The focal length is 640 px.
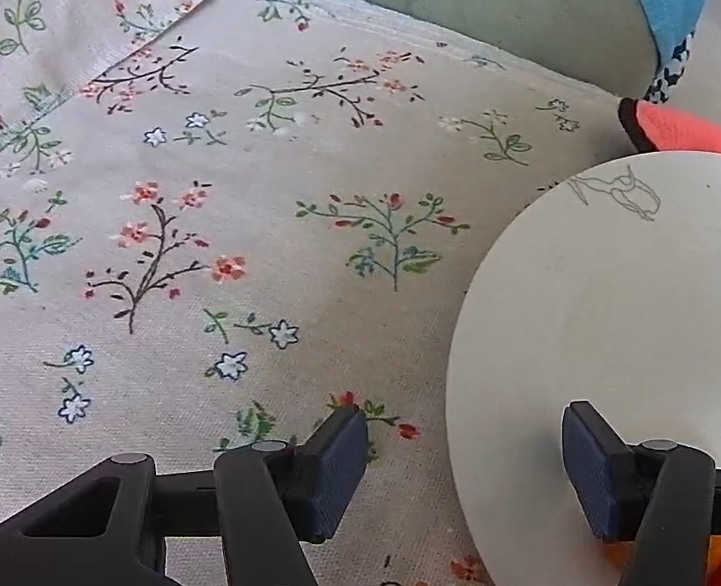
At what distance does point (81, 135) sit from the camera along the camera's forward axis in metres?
0.240

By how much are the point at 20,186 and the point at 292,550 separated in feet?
0.655

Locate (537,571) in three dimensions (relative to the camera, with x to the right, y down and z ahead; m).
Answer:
(0.042, 0.070, 0.145)

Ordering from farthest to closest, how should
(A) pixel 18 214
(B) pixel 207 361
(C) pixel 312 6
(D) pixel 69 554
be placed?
(C) pixel 312 6, (A) pixel 18 214, (B) pixel 207 361, (D) pixel 69 554

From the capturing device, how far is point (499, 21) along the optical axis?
29.3 cm

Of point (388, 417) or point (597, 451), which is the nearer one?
point (597, 451)

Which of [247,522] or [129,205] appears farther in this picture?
[129,205]

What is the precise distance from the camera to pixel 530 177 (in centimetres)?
24.7

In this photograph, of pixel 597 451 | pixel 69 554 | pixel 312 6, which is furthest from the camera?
pixel 312 6

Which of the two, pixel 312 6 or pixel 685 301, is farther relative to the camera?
pixel 312 6

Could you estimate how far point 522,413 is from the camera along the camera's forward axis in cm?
17.1

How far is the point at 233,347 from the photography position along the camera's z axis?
0.612ft

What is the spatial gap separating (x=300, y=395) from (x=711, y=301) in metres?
0.142

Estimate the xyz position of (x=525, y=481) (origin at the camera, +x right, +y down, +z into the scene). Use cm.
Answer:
(4.2, 5.0, 16.0)

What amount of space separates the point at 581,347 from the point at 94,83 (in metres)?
0.231

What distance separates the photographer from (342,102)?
0.855 ft

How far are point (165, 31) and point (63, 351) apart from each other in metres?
0.179

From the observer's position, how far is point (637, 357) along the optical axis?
18.7 centimetres

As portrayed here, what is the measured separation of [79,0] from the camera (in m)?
0.253

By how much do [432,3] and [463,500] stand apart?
0.246 meters

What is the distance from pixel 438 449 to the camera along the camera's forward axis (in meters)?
0.174

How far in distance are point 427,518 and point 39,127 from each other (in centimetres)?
21.6

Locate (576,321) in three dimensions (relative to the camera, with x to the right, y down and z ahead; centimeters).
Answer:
(6.7, 0.9, 19.2)
